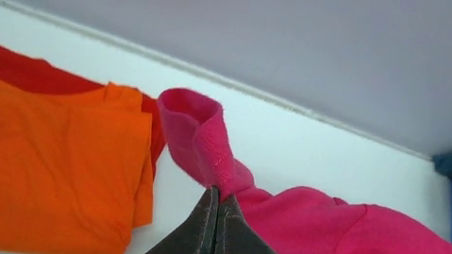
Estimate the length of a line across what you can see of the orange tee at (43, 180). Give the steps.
True span ≈ 19.6 cm
Endpoints: (36, 253), (52, 95)
Span in the image = √((52 - 36)² + (253 - 95)²) = 159 px
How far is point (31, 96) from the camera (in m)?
0.45
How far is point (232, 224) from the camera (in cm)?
10.6
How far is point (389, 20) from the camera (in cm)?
49.1
